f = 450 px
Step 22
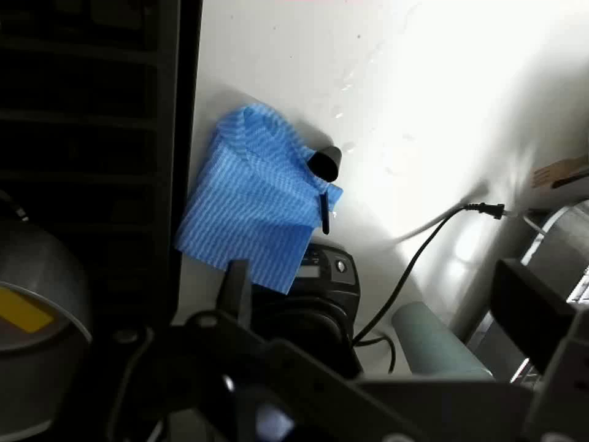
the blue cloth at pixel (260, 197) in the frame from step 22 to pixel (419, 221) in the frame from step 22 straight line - 20.2 cm
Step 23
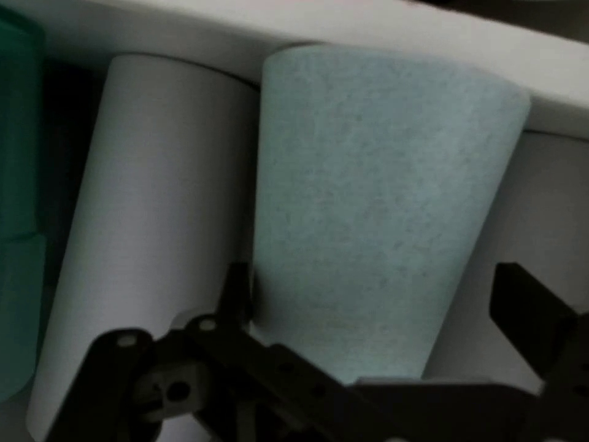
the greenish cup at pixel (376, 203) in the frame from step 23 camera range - 12.9 cm
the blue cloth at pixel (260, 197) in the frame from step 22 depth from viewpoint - 43.9 cm
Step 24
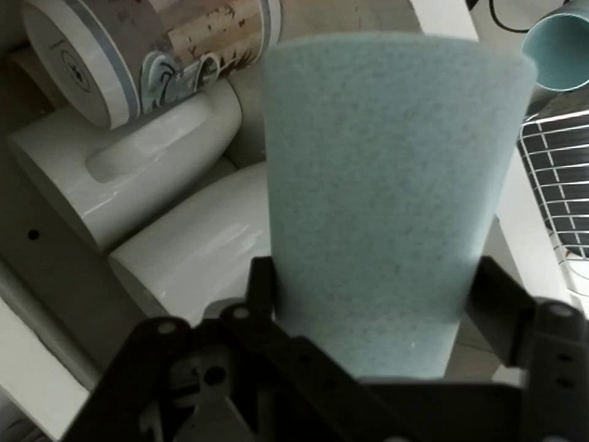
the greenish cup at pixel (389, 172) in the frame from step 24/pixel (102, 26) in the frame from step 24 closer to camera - the greenish cup at pixel (389, 172) in the frame from step 24
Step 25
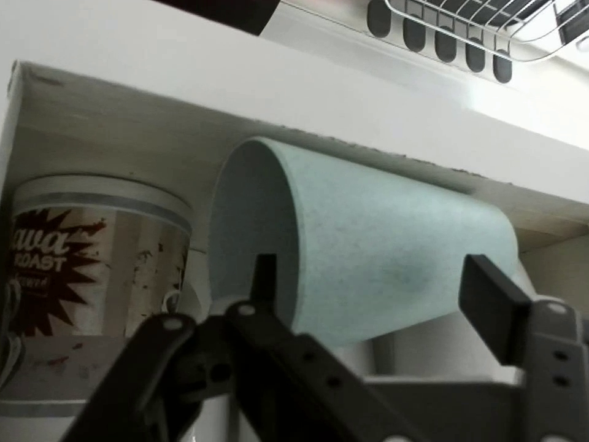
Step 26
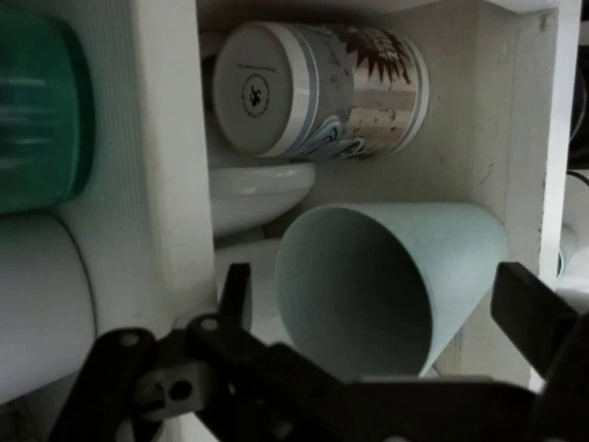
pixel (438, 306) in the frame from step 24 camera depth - 13.5 cm
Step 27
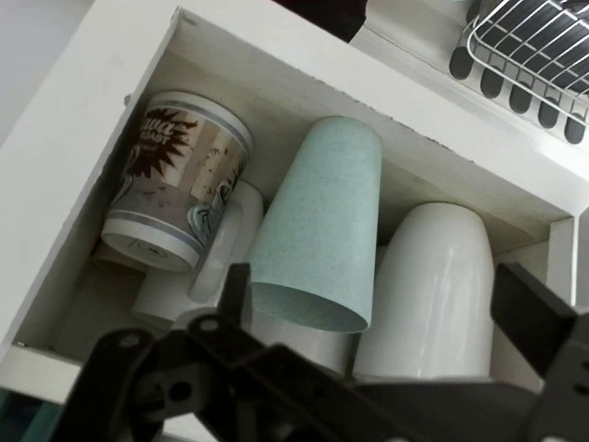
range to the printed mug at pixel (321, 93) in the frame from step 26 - 23.1 cm
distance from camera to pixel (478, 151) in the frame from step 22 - 49.6 cm
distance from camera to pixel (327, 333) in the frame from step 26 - 23.5 cm
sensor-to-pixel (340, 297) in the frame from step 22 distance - 49.7 cm
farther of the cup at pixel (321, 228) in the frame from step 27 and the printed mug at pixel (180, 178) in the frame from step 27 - the printed mug
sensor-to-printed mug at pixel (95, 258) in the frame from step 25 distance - 19.3 cm
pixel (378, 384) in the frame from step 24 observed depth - 9.6 cm
